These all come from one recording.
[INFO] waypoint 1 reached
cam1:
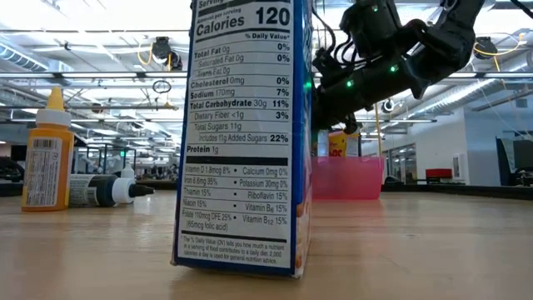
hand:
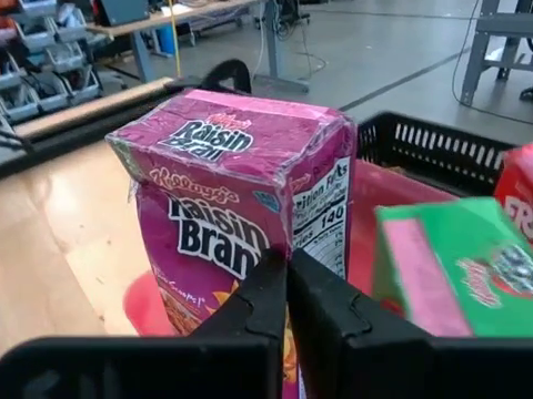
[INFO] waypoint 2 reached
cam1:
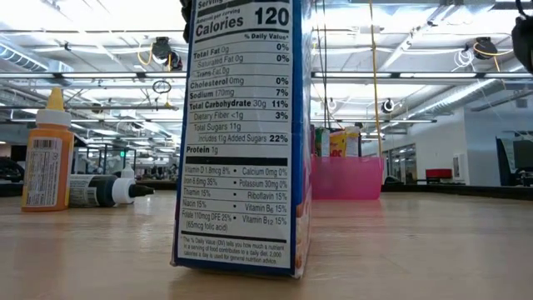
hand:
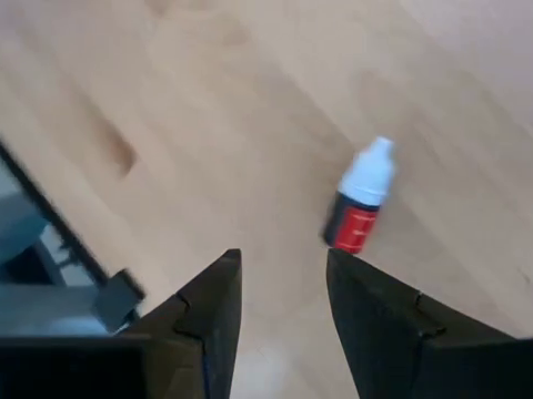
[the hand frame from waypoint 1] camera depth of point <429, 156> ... 13.3 inches.
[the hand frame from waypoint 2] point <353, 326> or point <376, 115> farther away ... Point <376, 115>.
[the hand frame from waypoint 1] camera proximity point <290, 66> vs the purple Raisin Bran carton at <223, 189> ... The purple Raisin Bran carton at <223, 189>.
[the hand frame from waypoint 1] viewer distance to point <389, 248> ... 4.5 inches.
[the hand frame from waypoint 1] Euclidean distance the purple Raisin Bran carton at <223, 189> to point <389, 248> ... 2.2 inches.
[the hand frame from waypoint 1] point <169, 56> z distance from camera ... 150.7 inches.
